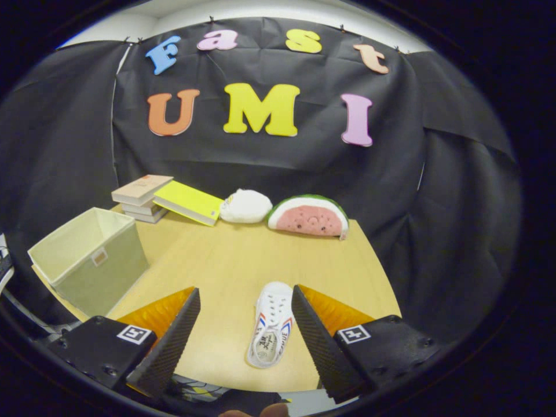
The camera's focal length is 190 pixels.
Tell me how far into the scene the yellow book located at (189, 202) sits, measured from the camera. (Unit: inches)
about 25.3 inches
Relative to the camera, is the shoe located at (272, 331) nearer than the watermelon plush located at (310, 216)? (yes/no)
yes
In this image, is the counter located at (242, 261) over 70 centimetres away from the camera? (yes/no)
no
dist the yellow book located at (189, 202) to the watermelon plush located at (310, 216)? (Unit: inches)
about 17.5 inches
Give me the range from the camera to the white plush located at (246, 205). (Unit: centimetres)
about 66.5 centimetres
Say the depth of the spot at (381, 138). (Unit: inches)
about 31.8 inches
